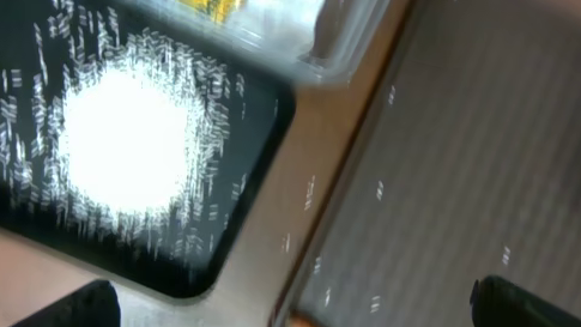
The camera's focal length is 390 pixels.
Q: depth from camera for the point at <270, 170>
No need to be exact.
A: 33 cm
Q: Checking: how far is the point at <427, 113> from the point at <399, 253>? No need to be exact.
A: 13 cm
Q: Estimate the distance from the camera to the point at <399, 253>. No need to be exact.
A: 35 cm
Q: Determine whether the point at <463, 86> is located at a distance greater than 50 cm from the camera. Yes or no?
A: No
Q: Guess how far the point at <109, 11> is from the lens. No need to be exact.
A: 31 cm
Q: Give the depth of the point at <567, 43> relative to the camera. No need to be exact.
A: 36 cm
